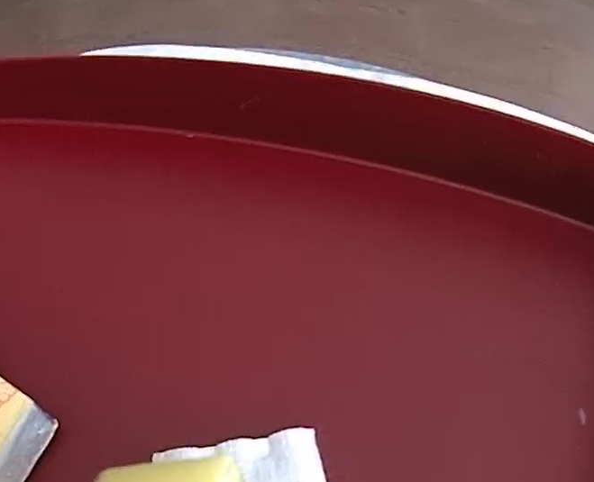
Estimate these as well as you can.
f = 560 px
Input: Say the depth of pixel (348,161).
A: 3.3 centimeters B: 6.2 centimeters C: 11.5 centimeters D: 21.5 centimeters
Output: D: 21.5 centimeters
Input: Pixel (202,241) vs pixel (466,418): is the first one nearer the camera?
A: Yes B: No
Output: B: No
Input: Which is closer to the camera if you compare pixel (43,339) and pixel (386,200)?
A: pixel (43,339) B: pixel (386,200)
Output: A: pixel (43,339)
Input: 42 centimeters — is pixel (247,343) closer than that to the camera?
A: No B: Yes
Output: B: Yes
